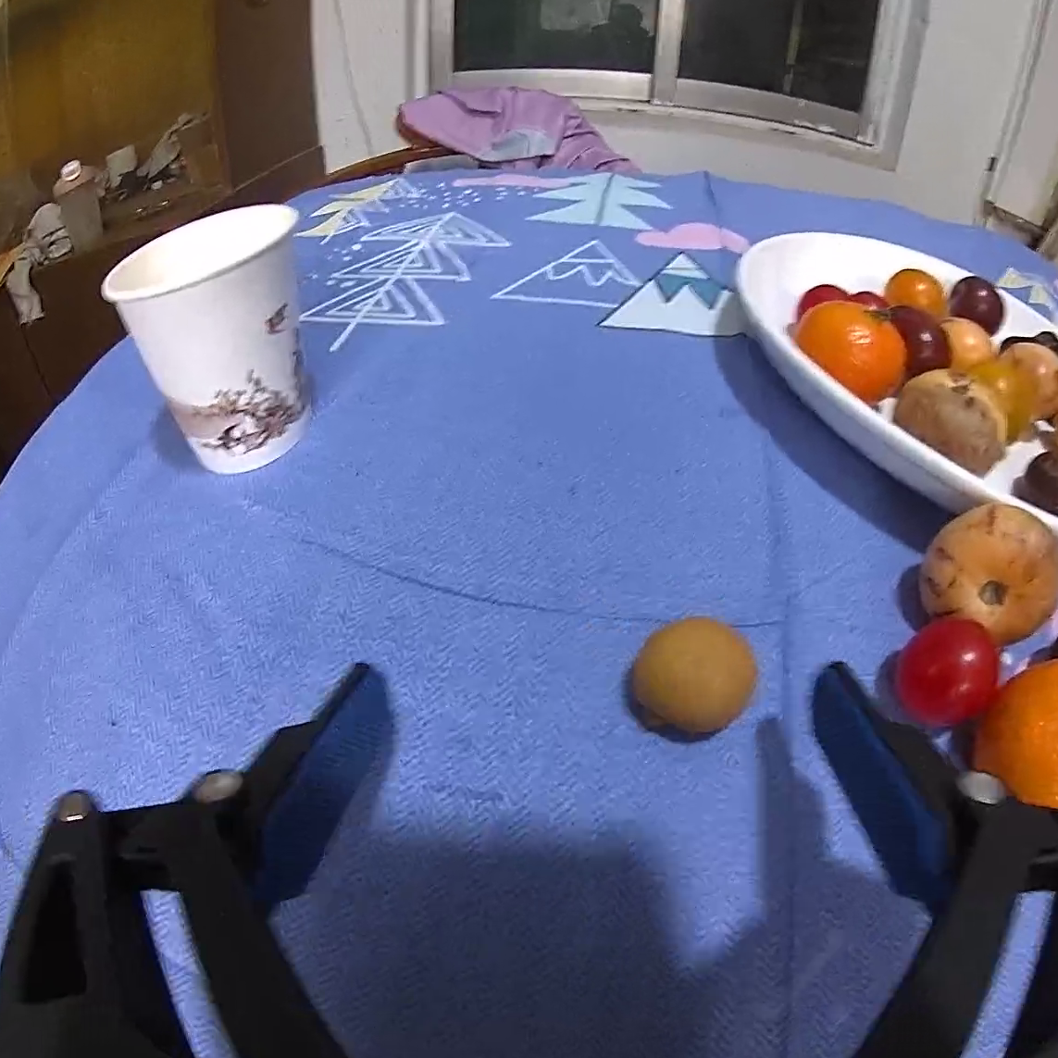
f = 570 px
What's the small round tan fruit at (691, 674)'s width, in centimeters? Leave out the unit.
2.9
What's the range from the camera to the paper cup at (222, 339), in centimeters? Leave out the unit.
14.4
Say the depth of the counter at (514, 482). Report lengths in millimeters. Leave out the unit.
188
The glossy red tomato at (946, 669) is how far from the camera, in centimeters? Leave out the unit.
12.0
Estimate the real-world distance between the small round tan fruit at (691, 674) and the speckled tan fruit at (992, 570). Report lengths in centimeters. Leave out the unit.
9.3
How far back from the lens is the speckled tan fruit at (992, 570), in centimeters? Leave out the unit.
13.2
